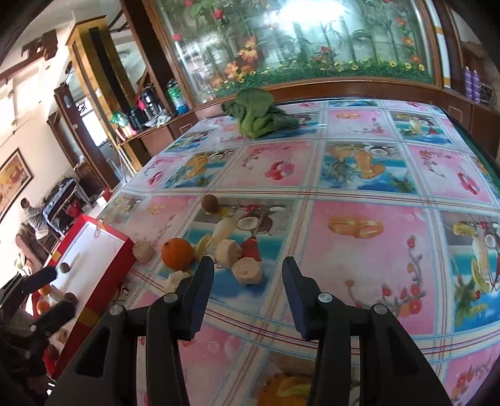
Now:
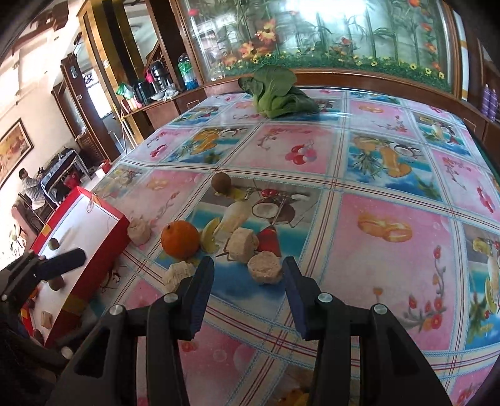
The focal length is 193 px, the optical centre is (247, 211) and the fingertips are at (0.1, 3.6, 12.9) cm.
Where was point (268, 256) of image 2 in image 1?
[249, 261]
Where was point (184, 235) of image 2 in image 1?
[181, 249]
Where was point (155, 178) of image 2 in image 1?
[154, 203]
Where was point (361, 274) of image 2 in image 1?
[333, 270]
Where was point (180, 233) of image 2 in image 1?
[176, 248]
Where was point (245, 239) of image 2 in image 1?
[228, 247]
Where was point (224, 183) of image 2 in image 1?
[212, 204]
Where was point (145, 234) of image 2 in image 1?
[148, 253]
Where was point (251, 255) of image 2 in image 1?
[234, 261]
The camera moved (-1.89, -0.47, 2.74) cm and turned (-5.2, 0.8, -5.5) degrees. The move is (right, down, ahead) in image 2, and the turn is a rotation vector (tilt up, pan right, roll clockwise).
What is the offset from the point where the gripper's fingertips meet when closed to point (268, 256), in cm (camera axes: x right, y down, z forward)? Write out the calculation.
Same point in image 1: (249, 261)
Lens distortion: small
With the camera's turn undone = (249, 261) rotated by (5.2, -0.8, 5.5) degrees = (242, 243)
Parallax in x = 242 - 268 = -26 px
Pixels from centre = 242 - 247 = -5 px
Depth = (focal length × move right - pixels from centre × move ahead) / parallax = (193 × (-1.89) - (-5) × 2.74) / (-26) = (-364.77 - (-13.7)) / (-26) = -351.07 / (-26) = 13.5 cm
Right of the camera = (x - centre x) × depth / focal length = (268 - 247) × 13.5 / 193 = 1.5 cm
Down from the camera = (y - centre y) × depth / focal length = (256 - 211) × 13.5 / 193 = 3.1 cm
Offset = (right, down, depth) - fingertips = (1.5, 3.1, 13.5) - (0.1, 3.6, 12.9) = (1.4, -0.5, 0.6) cm
If I closed now, would that point be between the fingertips? maybe
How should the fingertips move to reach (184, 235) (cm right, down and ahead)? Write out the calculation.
Same point in image 1: (181, 249)
Lens distortion: too large to triangulate
Estimated depth ≈ 14.3 cm
Right of the camera ≈ -4.9 cm
Down from the camera ≈ 1.8 cm
Offset = (right, down, depth) - fingertips = (-4.9, 1.8, 14.3) - (0.1, 3.6, 12.9) = (-5.0, -1.8, 1.4) cm
If I closed now, would that point be between the fingertips? no
